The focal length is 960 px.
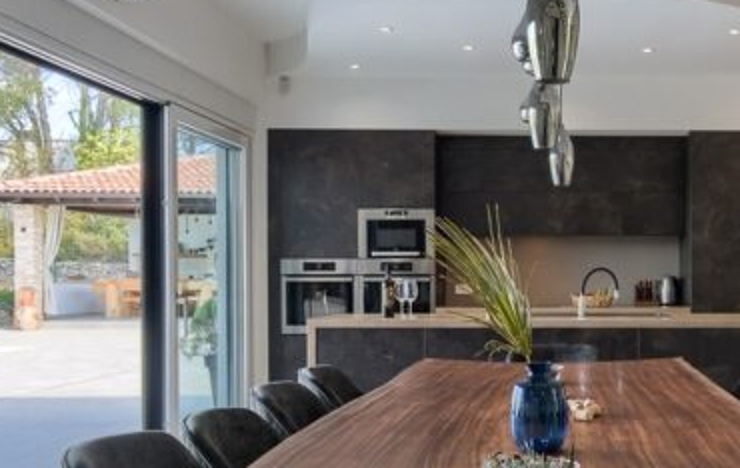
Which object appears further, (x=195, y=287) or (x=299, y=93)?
(x=299, y=93)

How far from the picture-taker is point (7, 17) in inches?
167

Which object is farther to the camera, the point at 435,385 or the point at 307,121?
the point at 307,121

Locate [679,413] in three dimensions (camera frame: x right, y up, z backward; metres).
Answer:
(0.84, -0.49, -2.50)

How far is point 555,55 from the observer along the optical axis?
1910mm

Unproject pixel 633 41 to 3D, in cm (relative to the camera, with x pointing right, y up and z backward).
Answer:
(167, 123, -597)

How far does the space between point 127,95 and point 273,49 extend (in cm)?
209

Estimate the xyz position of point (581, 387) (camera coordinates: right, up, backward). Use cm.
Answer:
(72, -52, -318)

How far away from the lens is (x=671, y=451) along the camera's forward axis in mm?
1960

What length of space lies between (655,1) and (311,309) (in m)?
3.56

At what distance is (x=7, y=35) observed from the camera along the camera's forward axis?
430 centimetres

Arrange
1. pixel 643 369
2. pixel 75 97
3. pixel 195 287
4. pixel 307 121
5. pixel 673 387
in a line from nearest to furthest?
pixel 673 387
pixel 643 369
pixel 75 97
pixel 195 287
pixel 307 121

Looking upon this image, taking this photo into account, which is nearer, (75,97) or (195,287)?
(75,97)

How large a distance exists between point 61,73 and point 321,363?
210 centimetres

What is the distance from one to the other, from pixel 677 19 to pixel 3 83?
3489 millimetres

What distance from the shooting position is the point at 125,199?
5656 mm

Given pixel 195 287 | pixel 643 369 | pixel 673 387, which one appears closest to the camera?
pixel 673 387

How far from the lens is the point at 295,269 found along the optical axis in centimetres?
739

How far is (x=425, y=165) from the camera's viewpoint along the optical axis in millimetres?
7305

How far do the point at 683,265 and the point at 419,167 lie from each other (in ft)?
7.41

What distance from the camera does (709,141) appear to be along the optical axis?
274 inches

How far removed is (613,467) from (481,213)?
5814 millimetres

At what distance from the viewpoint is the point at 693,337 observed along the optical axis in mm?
5362
